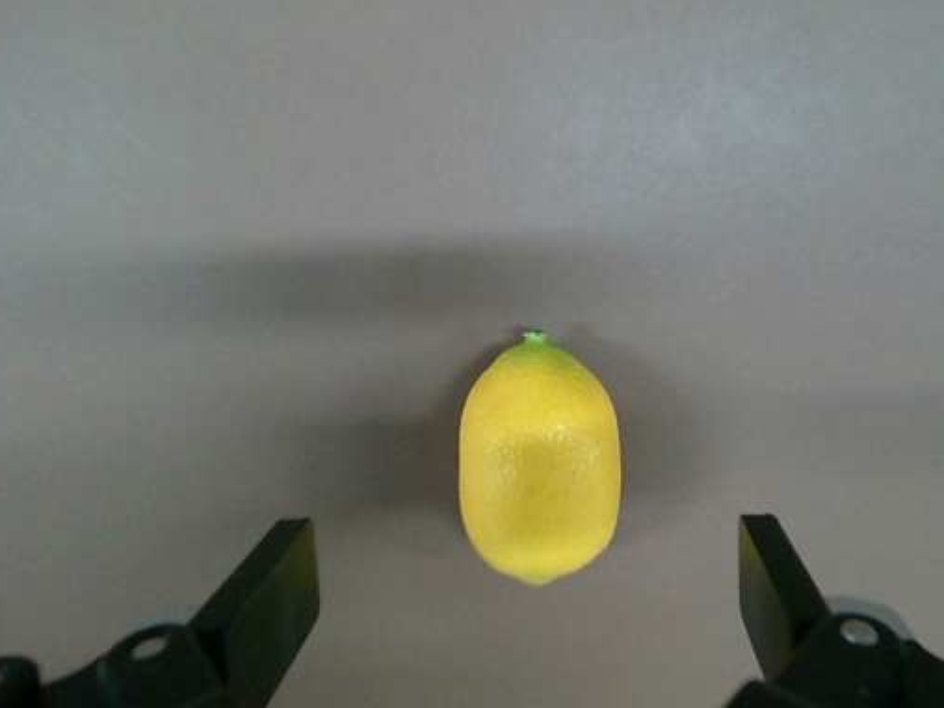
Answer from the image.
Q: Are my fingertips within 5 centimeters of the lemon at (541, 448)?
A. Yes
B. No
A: B.
